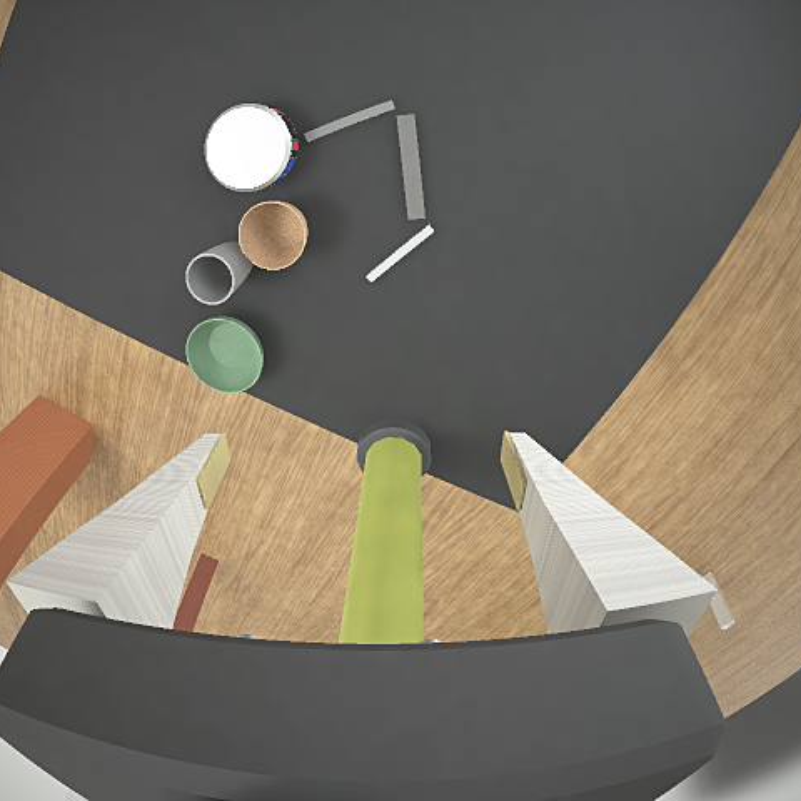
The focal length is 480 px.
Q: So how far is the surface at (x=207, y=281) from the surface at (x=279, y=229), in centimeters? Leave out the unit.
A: 8.9
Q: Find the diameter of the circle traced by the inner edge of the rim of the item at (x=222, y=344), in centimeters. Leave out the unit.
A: 8.6
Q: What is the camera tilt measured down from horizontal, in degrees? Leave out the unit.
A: 59
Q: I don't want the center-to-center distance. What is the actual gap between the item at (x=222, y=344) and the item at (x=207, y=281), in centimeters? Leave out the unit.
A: 3.2
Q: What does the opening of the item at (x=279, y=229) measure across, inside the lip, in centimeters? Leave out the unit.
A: 6.2
